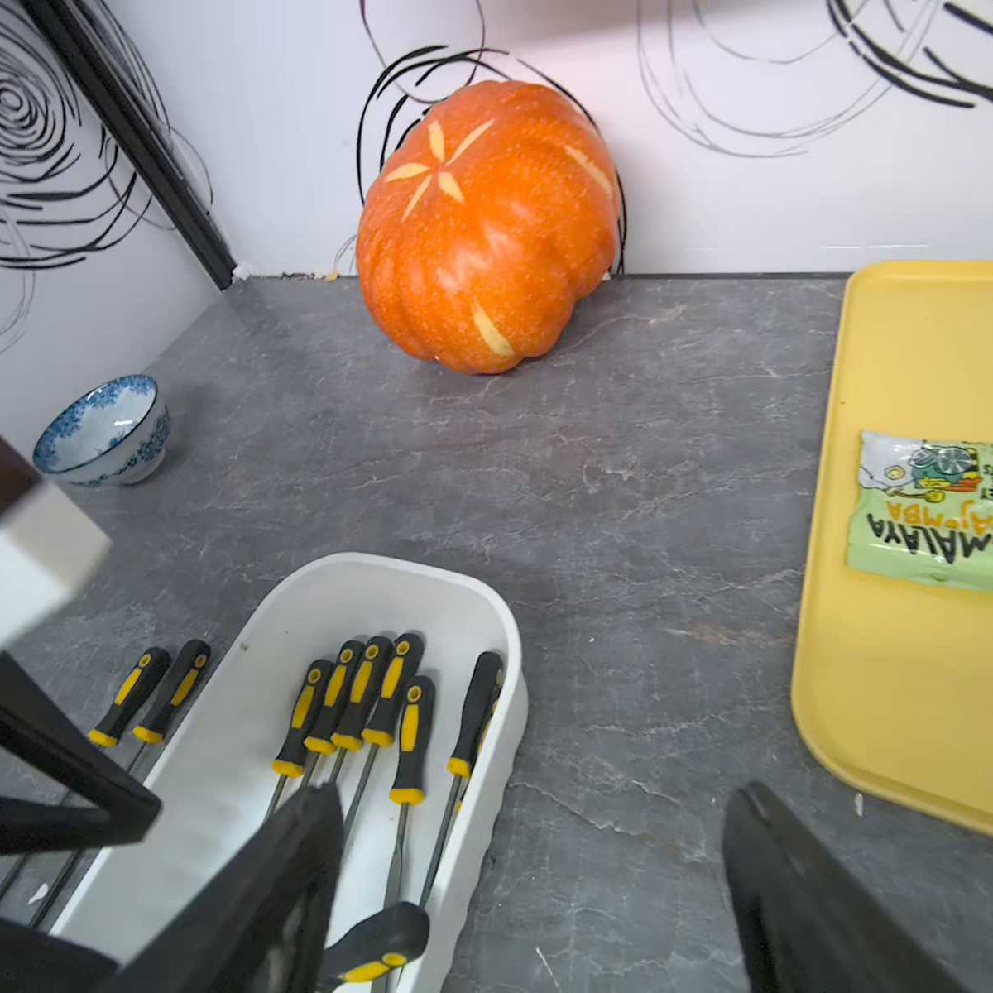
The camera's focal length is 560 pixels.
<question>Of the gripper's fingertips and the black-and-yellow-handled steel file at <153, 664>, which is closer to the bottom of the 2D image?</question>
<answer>The gripper's fingertips.</answer>
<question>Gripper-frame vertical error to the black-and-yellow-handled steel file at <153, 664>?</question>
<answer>Down 180 mm.</answer>
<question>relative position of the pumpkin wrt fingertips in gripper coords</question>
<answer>Left 33 mm, up 73 mm, forward 367 mm.</answer>
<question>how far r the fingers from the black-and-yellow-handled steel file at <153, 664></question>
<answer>392 mm.</answer>
